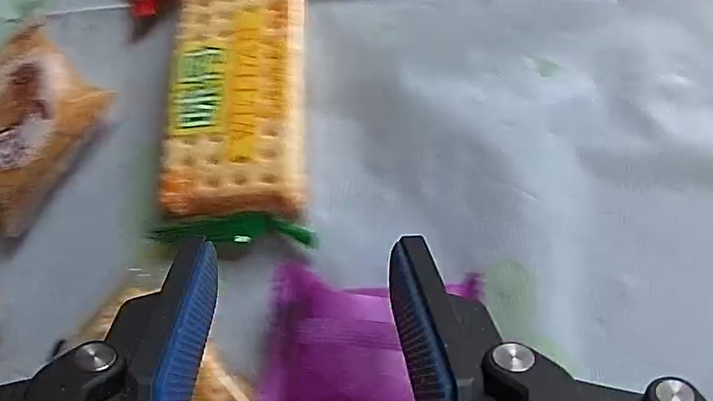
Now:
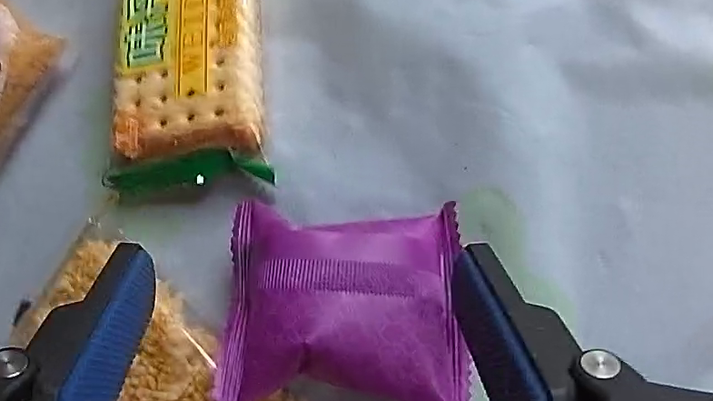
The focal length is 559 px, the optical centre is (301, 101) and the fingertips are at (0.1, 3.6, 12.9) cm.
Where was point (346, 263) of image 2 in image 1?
[380, 323]
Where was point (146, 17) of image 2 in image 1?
[199, 83]
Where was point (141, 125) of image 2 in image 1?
[189, 184]
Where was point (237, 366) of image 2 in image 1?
out of view
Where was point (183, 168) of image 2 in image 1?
[227, 228]
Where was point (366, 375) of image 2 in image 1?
out of view
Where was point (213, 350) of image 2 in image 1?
[250, 397]
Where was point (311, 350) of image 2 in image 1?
[350, 400]
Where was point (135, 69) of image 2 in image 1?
[186, 131]
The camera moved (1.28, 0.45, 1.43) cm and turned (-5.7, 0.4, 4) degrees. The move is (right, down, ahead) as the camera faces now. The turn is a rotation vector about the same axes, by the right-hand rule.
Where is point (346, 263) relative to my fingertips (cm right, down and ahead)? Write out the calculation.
Match in image 1: (380, 323)
Lens distortion: too large to triangulate
Depth by eye ≈ 12.7 cm
Right of the camera = (x − centre x) × depth / focal length = (346 − 301) × 12.7 / 559 = 1.0 cm
Down from the camera = (y − centre y) × depth / focal length = (263 − 101) × 12.7 / 559 = 3.7 cm
Offset = (right, down, depth) − fingertips = (1.0, 3.7, 12.7) − (0.1, 3.6, 12.9) = (0.9, 0.1, -0.2) cm
Between the fingers? yes
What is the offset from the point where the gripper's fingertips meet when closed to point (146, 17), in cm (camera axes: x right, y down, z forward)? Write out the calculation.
Match in image 1: (199, 83)
Lens distortion: too large to triangulate
Depth by eye ≈ 17.6 cm
Right of the camera ≈ -5.1 cm
Down from the camera ≈ -2.7 cm
Offset = (right, down, depth) − fingertips = (-5.1, -2.7, 17.6) − (0.1, 3.6, 12.9) = (-5.2, -6.3, 4.7) cm
Between the fingers? no
